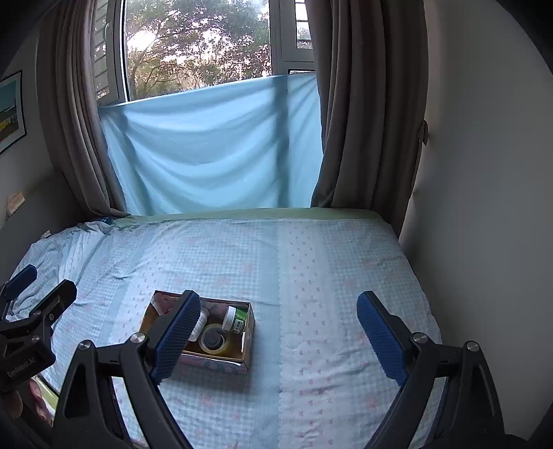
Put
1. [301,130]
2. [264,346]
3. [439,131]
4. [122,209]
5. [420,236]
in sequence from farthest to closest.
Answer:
1. [122,209]
2. [301,130]
3. [420,236]
4. [439,131]
5. [264,346]

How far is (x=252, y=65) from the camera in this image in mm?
768

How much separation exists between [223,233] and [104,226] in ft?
2.453

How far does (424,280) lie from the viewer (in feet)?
2.562

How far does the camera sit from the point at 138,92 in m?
0.792

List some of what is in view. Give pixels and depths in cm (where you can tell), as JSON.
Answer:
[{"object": "box", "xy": [221, 364], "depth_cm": 44.1}, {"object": "wall", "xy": [484, 173]}]

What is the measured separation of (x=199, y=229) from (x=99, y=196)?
0.724 m

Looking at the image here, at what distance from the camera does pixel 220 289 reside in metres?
0.680

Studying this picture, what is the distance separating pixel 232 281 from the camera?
0.705 m

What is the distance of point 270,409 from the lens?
395 mm

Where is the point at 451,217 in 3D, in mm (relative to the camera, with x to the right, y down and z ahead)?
(667, -72, 600)

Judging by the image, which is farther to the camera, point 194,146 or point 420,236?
point 194,146

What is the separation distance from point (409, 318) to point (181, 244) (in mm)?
911

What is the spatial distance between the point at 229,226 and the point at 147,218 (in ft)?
1.666

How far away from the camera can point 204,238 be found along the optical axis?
2.853ft

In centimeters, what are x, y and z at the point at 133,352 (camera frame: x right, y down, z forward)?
(-5.8, 4.7, 6.2)

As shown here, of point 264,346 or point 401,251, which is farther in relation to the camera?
point 401,251

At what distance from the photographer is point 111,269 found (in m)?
0.739
